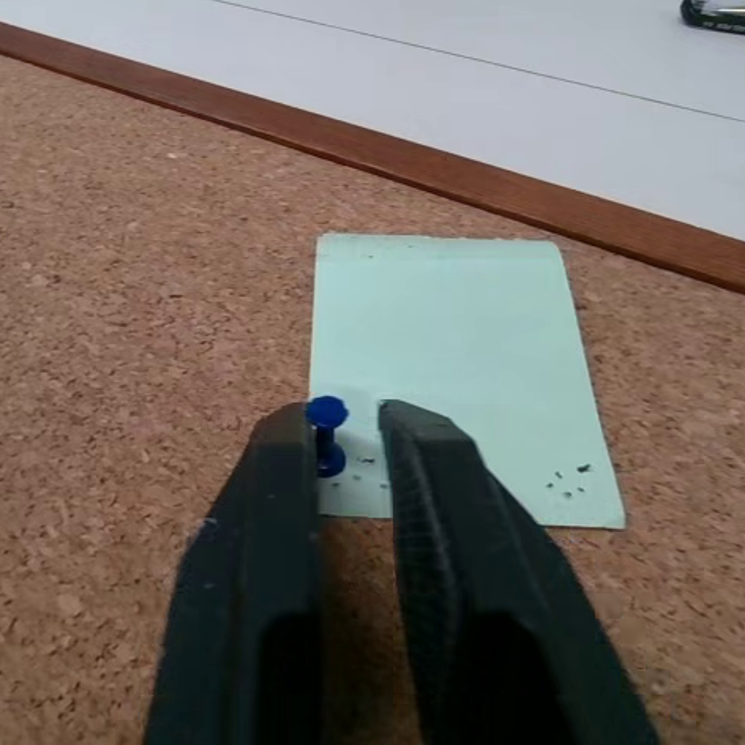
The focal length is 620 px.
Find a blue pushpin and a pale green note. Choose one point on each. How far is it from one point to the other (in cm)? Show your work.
Blue pushpin: pixel (324, 419), depth: about 9.3 cm
Pale green note: pixel (466, 368), depth: about 11.6 cm
Gap in the image plane: about 2.9 cm
Depth gap = 11.6 - 9.3 = 2.3 cm
Distance = sqrt(gap in the image plane^2 + depth gap^2) = sqrt(2.9^2 + 2.3^2) = 3.7 cm
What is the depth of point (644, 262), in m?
0.138
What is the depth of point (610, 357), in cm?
11.8
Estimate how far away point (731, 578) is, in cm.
8.9
